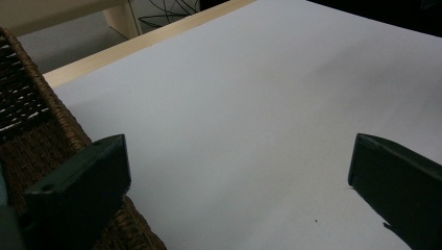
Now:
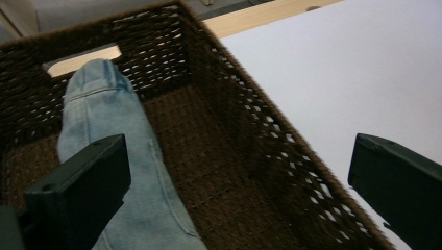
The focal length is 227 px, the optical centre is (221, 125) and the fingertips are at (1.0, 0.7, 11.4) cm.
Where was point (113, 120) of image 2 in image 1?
out of view
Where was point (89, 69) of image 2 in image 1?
out of view
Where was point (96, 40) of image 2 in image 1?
out of view
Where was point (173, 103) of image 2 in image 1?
[38, 138]
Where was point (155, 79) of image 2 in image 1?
[17, 117]
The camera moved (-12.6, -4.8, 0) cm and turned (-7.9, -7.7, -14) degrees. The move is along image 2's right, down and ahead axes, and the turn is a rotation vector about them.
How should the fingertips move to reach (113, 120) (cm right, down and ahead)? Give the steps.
Same point in image 1: out of view, so can't triangulate
Depth ≈ 23.1 cm
Right of the camera = (x - centre x) · depth / focal length = (113 - 221) · 23.1 / 227 = -11.0 cm
Down from the camera = (y - centre y) · depth / focal length = (120 - 125) · 23.1 / 227 = -0.5 cm
From the fingertips = (right, down, depth) - fingertips = (-11.0, -0.5, 23.1) - (1.0, 0.7, 11.4) = (-12.0, -1.2, 11.7) cm
If I closed now, would that point be between the fingertips? no
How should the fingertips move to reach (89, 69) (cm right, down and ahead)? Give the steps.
Same point in image 1: out of view, so can't triangulate
Depth ≈ 25.1 cm
Right of the camera ≈ -14.7 cm
Down from the camera ≈ -6.3 cm
From the fingertips = (right, down, depth) - fingertips = (-14.7, -6.3, 25.1) - (1.0, 0.7, 11.4) = (-15.7, -7.0, 13.7) cm
If I closed now, would that point be between the fingertips? no
